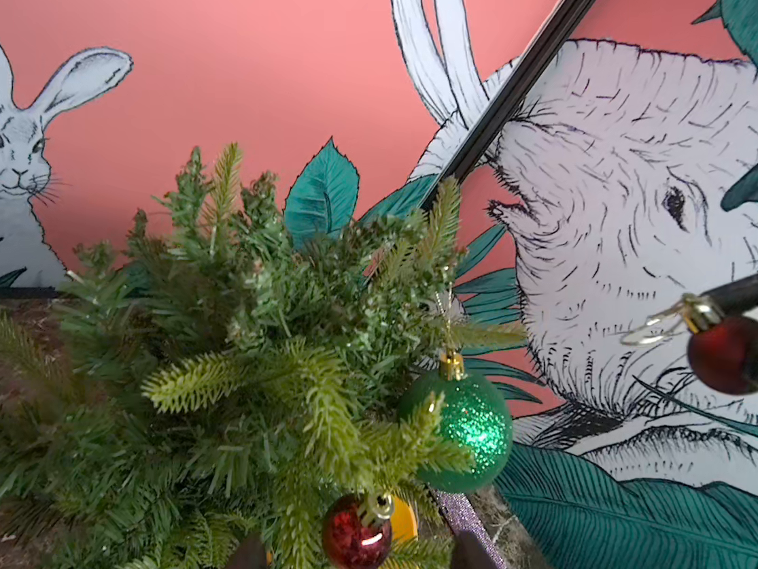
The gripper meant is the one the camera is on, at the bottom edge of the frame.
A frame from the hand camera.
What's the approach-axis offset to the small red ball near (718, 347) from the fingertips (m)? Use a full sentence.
Along the gripper's pointing direction, the small red ball near (718, 347) lies ahead of the fingertips by 0.073 meters.
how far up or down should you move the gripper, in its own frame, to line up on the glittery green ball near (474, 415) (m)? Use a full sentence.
For the arm to point straight at the glittery green ball near (474, 415), its up/down shift in the gripper's own frame is 0.052 meters down.
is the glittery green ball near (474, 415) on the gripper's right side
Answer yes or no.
yes
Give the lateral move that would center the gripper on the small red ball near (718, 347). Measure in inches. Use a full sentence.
The lateral move that lines the hand up with the small red ball near (718, 347) is 5.0 inches right.
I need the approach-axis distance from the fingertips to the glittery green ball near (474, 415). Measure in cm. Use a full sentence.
Projected onto the approach axis, the distance from the fingertips to the glittery green ball near (474, 415) comes to 10.3 centimeters.
